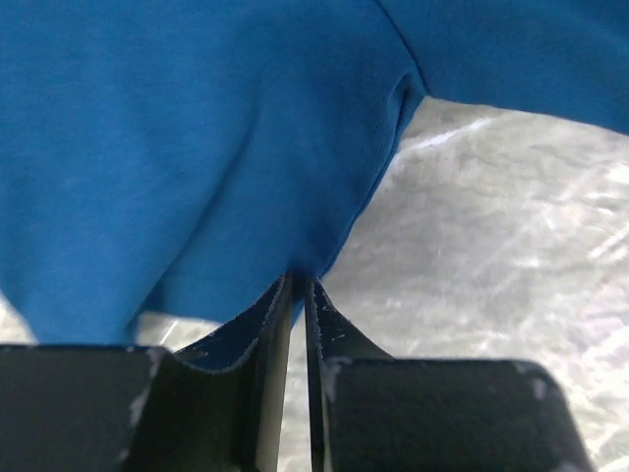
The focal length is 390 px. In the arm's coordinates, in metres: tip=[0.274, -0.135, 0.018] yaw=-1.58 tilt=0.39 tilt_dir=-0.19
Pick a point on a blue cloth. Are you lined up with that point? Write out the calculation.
Blue cloth: at (198, 147)
Where the gripper would land: (297, 271)
Offset right in the picture ≈ -0.033 m
Offset up in the picture ≈ 0.051 m
Picture right, in the arm's axes = (cos(yaw), sin(yaw)) = (cos(-1.58), sin(-1.58)) = (-0.009, -1.000)
Picture up, in the arm's axes = (-sin(yaw), cos(yaw)) = (1.000, -0.009)
Move = offset right × picture right + offset up × picture up = -0.033 × (-0.009, -1.000) + 0.051 × (1.000, -0.009) = (0.051, 0.033) m
Target = tip + move = (0.274, -0.135) + (0.051, 0.033) = (0.325, -0.102) m
Length of the move = √(0.051² + 0.033²) = 0.061 m
Lined up (within 0.02 m)? 0.061 ≥ 0.02, so no
